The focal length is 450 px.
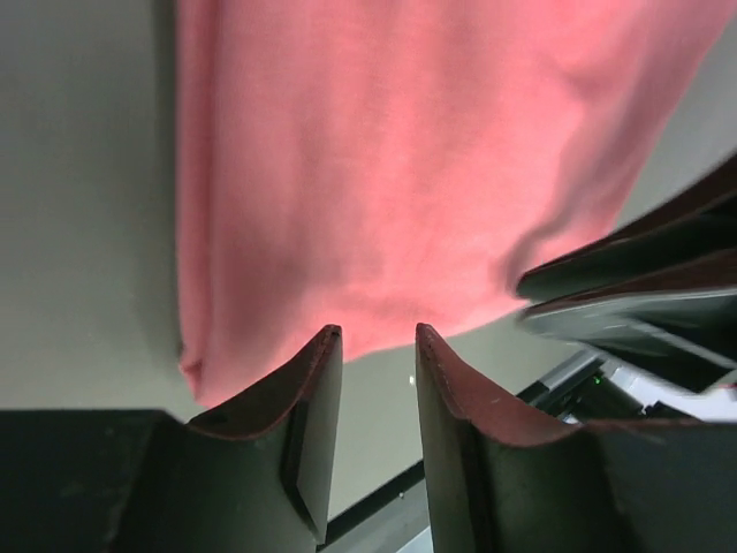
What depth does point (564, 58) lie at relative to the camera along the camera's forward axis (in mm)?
155

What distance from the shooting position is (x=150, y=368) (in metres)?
0.139

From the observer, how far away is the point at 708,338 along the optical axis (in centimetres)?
17.5

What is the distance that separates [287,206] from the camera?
4.58 inches

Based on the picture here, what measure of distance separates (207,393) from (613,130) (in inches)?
7.86

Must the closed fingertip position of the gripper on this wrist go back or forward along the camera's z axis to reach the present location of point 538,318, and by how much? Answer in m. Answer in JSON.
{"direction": "forward", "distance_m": 0.036}

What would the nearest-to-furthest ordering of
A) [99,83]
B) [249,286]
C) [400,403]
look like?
[99,83] → [249,286] → [400,403]

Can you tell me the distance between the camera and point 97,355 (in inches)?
4.92

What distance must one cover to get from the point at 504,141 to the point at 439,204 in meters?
0.033

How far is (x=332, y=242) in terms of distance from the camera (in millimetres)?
134

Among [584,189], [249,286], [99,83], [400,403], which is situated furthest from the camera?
[400,403]

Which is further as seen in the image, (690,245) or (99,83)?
(690,245)

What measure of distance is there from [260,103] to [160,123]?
0.024 m

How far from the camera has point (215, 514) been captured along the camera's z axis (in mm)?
46

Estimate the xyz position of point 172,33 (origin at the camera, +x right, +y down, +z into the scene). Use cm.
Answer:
(-4.2, -5.1, 9.2)

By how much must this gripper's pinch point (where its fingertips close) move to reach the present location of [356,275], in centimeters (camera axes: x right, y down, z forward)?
(-0.7, -2.0, 0.2)

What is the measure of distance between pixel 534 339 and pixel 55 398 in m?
0.314

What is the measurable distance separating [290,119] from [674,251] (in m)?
0.163

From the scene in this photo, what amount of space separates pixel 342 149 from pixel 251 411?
6.9 centimetres

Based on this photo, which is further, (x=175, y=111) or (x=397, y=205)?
(x=397, y=205)

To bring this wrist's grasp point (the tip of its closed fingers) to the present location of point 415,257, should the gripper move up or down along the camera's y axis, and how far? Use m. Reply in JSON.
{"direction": "up", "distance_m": 0.026}

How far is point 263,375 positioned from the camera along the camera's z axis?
0.150 meters

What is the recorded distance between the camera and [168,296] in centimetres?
12.8

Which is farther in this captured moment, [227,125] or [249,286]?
[249,286]

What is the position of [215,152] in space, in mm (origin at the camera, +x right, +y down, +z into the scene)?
(-36, -28, 102)

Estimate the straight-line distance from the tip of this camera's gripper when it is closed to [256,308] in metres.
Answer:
0.041

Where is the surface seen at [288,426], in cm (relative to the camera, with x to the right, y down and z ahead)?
(-1.4, 2.3, 7.0)
